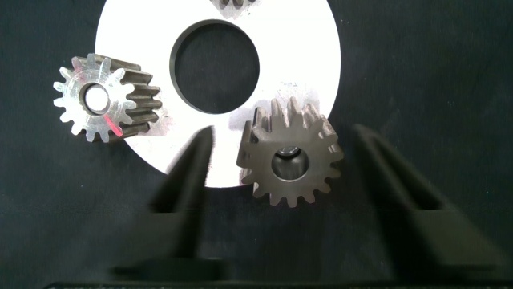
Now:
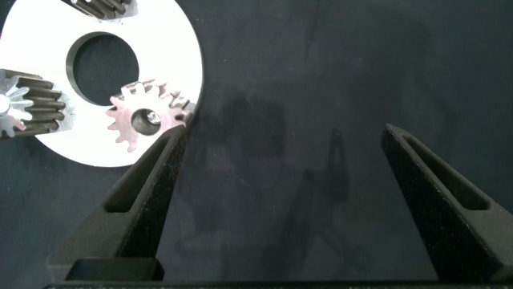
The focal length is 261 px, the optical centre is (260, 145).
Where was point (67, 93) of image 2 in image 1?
[166, 91]
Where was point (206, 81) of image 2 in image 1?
[338, 102]
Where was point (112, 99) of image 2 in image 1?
[252, 126]
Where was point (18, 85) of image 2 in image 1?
[122, 80]
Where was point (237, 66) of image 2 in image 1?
[380, 88]
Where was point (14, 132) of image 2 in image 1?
[108, 136]
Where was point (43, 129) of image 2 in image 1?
[135, 132]
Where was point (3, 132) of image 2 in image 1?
[96, 134]
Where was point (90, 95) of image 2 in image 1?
[189, 95]
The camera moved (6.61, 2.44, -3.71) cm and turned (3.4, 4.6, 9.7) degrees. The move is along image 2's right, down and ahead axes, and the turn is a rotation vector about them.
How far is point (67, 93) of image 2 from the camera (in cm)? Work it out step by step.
Match in image 1: (166, 91)
Lens distortion: small
With the camera's turn undone = (166, 91) rotated by (-3.4, -4.6, -9.7) degrees = (136, 124)
Parallax in x = 136 - 67 = 69 px
Pixels from centre = 136 - 260 = -124 px
Depth = (focal length * move right - pixels from centre * move ahead) / parallax = (261 * 6.61 - (-124) * (-3.71)) / 69 = (1725.21 - 460.04) / 69 = 1265.17 / 69 = 18.3 cm
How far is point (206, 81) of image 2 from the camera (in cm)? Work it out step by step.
Match in image 1: (338, 102)
Lens distortion: small
With the camera's turn undone = (338, 102) rotated by (-3.4, -4.6, -9.7) degrees = (308, 108)
Parallax in x = 308 - 206 = 102 px
Pixels from centre = 308 - 260 = 48 px
Depth = (focal length * move right - pixels from centre * move ahead) / parallax = (261 * 6.61 - 48 * (-3.71)) / 102 = (1725.21 - (-178.08)) / 102 = 1903.29 / 102 = 18.7 cm
